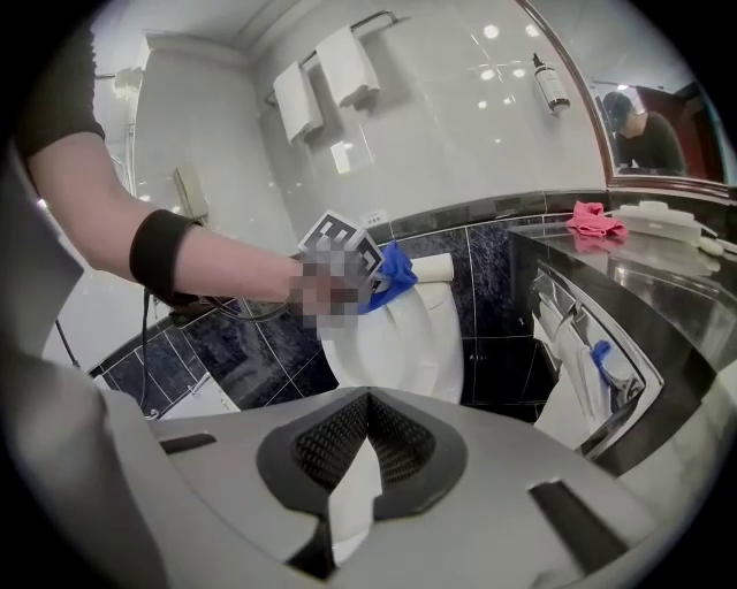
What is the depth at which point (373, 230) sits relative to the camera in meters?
0.577

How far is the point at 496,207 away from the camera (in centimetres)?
38.4

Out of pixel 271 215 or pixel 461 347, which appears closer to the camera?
pixel 461 347

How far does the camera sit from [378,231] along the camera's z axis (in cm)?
57.3

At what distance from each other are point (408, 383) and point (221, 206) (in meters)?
0.821

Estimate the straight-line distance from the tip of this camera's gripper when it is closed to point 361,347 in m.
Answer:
0.410

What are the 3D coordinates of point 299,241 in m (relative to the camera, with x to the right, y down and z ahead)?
(-0.327, -0.267, 0.749)

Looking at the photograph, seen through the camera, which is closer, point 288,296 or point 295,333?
point 288,296

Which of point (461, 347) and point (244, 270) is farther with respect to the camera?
point (461, 347)

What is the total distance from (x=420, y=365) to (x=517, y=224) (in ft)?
1.527

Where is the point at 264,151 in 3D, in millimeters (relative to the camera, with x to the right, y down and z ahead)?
(-490, -681, 580)

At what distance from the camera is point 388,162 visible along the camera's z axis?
0.453 metres

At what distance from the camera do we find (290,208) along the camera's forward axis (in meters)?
0.688

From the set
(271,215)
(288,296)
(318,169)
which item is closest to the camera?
(288,296)

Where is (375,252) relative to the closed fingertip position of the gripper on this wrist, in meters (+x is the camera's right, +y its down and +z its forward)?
(0.014, -0.112, 0.112)

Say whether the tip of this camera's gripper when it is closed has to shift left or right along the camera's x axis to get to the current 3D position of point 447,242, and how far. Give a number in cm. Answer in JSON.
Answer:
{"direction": "right", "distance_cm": 24.1}

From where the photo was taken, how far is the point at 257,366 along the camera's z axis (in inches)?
21.74

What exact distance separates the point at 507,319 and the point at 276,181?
1.092m

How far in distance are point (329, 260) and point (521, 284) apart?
0.500m

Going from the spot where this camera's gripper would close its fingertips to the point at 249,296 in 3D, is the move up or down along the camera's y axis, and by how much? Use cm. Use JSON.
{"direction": "up", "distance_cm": 5.6}

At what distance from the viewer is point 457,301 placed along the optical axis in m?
0.558

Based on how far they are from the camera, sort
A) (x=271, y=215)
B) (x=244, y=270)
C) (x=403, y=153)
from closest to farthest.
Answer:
1. (x=244, y=270)
2. (x=403, y=153)
3. (x=271, y=215)

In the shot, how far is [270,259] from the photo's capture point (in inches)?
7.27

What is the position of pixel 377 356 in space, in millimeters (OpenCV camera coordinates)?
(19, 164, 479)

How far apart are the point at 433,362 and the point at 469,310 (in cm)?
28.1

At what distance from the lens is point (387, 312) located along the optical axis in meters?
0.429

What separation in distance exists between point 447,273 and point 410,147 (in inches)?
15.30
